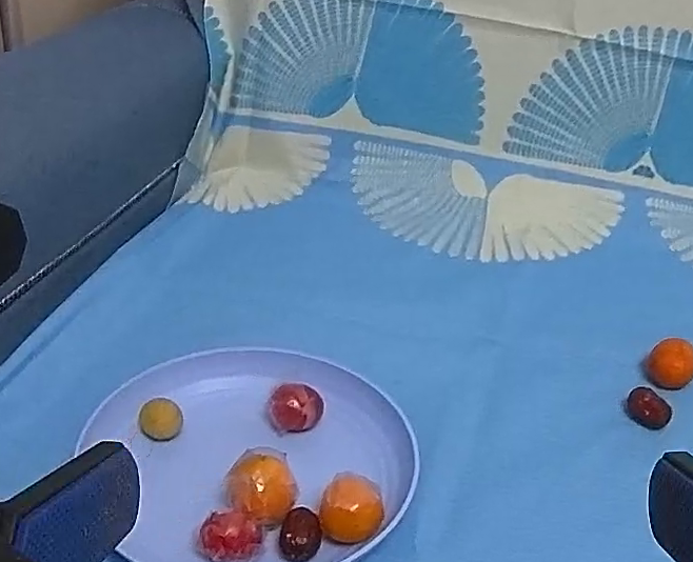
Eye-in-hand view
<question>i need the depth for the spot at pixel <285, 383>
Tell me briefly.</question>
<answer>Maybe 493 mm.</answer>
<question>i need the depth for the spot at pixel <621, 128>
Tell me briefly.</question>
<answer>Maybe 740 mm.</answer>
<question>i need the depth for the spot at pixel <218, 482>
Tell me briefly.</question>
<answer>Maybe 447 mm.</answer>
<question>i need the depth for the spot at pixel <644, 399>
Tell me briefly.</question>
<answer>Maybe 494 mm.</answer>
